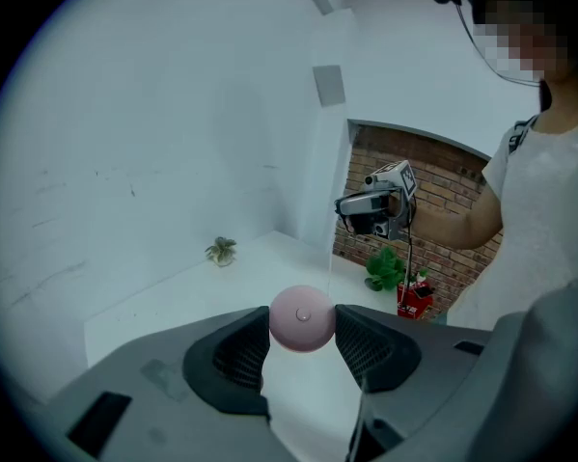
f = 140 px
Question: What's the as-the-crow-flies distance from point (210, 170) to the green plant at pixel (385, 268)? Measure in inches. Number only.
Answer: 23.9

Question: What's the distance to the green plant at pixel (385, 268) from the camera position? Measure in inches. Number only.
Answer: 15.7

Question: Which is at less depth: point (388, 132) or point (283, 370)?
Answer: point (283, 370)

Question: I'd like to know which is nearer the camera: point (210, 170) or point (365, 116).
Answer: point (210, 170)

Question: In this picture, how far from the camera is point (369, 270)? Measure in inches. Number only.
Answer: 18.1

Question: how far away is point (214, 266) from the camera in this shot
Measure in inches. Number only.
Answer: 17.3

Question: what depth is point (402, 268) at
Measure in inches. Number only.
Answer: 14.3

